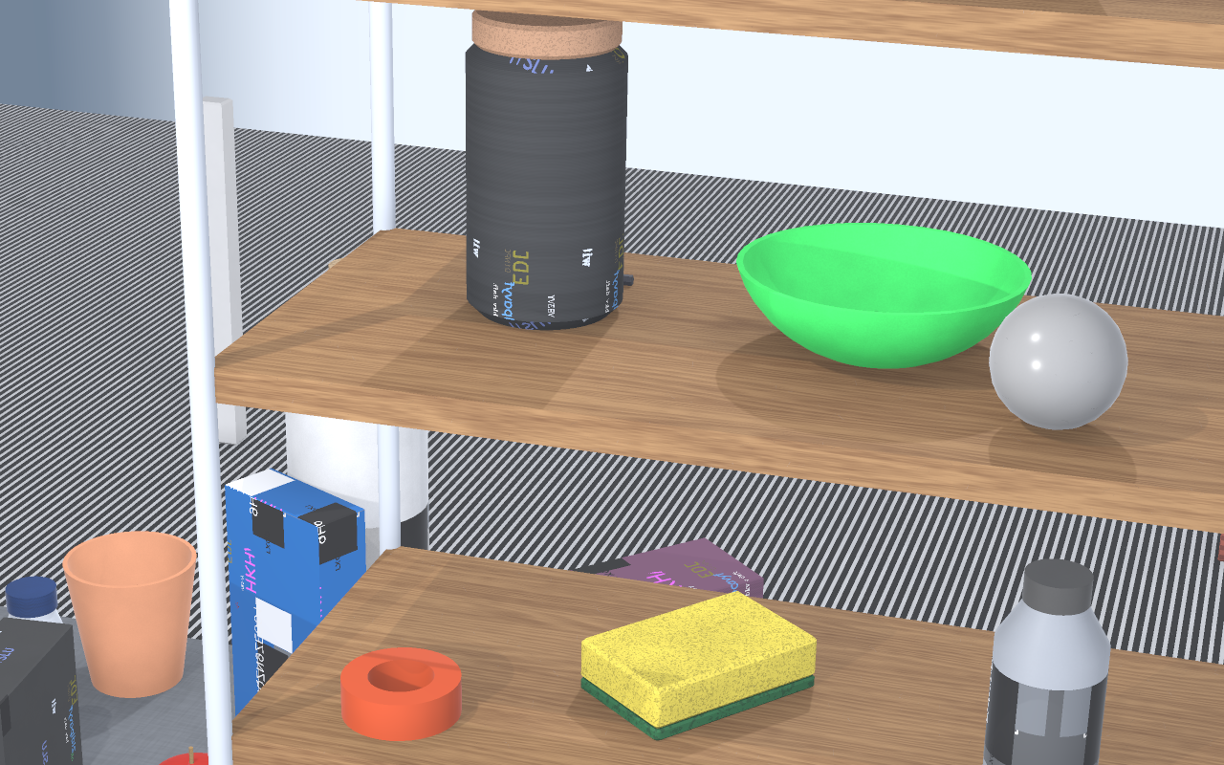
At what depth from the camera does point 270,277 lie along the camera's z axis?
16.637 ft

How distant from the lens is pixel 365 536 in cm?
139.9

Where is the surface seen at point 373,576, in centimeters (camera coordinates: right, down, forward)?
(-12.9, 10.5, 123.1)

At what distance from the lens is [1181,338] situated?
106.3cm

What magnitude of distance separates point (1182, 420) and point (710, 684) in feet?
0.851

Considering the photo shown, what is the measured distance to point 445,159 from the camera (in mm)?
6008

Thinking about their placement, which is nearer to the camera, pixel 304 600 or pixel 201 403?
pixel 201 403

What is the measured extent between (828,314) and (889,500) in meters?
3.053

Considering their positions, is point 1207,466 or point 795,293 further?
point 795,293

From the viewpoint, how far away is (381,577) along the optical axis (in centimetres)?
123.0

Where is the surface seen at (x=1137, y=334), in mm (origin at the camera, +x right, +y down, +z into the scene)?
(246, -23, 1067)

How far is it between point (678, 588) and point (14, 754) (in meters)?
0.354

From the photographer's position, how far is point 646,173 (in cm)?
591.6

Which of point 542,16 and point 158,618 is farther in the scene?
point 158,618

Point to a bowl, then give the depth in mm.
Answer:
(882, 284), 1085 mm

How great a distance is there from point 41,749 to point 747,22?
0.566 m

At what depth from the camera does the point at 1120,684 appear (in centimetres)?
113.3

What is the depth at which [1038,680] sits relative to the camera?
99.3 cm
